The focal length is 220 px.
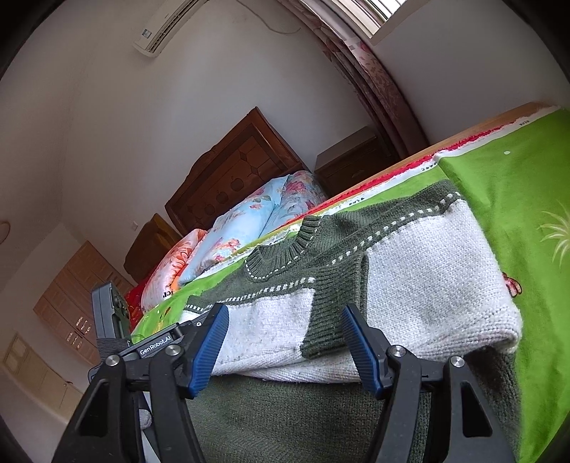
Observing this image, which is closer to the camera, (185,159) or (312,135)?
(312,135)

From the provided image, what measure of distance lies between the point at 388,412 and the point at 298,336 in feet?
0.395

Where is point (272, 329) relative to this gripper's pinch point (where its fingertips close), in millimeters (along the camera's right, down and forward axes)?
(-11, 35, 56)

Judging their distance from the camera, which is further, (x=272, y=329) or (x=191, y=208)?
(x=191, y=208)

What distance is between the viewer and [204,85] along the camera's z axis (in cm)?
136.4

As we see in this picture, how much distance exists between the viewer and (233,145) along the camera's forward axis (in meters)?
1.613

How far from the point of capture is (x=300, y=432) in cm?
10.7

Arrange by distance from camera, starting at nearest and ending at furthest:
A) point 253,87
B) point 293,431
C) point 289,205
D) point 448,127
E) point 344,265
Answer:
point 293,431
point 344,265
point 448,127
point 289,205
point 253,87

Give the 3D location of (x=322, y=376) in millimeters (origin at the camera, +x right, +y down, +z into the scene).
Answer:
(26, 85, 127)

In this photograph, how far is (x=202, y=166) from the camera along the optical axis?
180.4cm

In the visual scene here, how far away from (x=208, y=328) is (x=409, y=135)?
4.287 ft

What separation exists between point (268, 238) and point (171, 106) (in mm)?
1996

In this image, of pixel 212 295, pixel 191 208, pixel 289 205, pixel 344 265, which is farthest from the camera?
pixel 191 208

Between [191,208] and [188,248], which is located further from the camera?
[191,208]

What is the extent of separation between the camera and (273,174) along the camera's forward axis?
1654mm

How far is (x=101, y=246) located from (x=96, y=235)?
0.951 ft

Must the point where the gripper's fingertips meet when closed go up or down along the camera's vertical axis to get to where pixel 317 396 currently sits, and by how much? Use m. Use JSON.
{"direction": "down", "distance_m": 0.063}

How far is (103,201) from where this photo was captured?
248.8 cm

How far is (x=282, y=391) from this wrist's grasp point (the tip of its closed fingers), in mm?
74

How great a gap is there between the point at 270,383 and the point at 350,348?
0.311 feet

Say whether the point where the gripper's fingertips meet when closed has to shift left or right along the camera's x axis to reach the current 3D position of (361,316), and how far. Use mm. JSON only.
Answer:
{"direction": "right", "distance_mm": 38}

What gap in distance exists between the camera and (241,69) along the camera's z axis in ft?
4.110

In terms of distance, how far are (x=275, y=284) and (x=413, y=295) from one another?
14.2cm

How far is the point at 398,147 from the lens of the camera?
3.543ft

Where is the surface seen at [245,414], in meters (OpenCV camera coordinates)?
(-0.032, 0.138, 0.142)

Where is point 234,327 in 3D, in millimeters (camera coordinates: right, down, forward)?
(-56, 89, 234)

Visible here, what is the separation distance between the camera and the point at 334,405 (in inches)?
4.33
